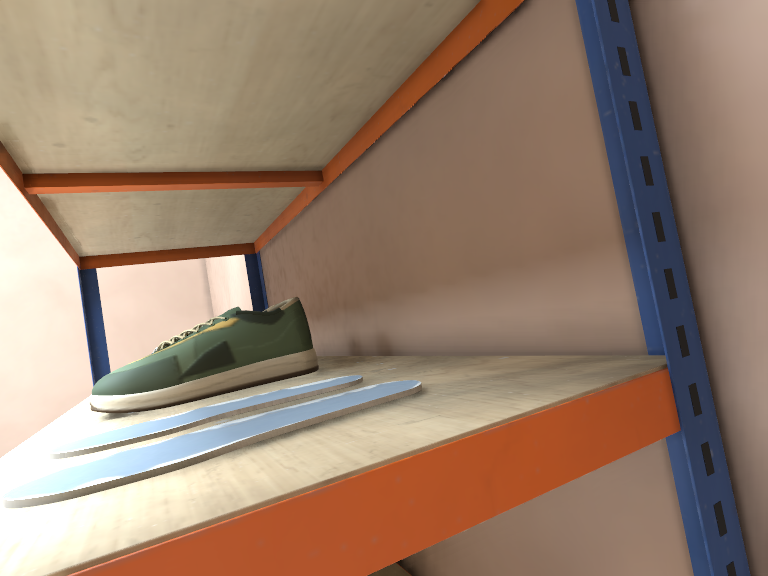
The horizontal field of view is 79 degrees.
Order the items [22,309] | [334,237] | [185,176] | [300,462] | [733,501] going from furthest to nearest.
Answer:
[22,309]
[334,237]
[185,176]
[733,501]
[300,462]

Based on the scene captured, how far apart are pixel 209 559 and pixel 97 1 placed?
16.04 inches

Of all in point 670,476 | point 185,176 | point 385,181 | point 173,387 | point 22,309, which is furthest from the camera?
point 22,309

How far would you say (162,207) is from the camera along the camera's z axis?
0.90 metres

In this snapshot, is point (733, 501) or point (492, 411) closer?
point (492, 411)

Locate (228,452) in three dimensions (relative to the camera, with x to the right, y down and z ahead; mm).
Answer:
(-88, 93, 262)

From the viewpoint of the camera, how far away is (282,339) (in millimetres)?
630

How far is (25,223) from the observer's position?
209.2 cm

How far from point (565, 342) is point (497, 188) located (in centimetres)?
16.4

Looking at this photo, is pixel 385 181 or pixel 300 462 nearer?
pixel 300 462

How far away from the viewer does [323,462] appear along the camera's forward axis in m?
0.21

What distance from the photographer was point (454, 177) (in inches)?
20.61

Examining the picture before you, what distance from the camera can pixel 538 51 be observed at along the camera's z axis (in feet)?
1.31

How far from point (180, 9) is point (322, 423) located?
1.160ft

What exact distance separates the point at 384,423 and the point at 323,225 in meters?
0.66

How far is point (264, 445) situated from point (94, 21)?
370 mm

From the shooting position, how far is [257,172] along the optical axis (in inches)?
31.12

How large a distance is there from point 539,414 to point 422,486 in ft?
0.25

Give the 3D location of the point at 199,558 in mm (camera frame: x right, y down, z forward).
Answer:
(-65, 96, 165)

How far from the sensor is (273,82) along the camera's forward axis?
0.52 metres

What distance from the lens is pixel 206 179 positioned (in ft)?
2.46

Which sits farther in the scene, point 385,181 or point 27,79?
point 385,181

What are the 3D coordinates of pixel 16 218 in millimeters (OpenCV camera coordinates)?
(-1640, -310, 2080)
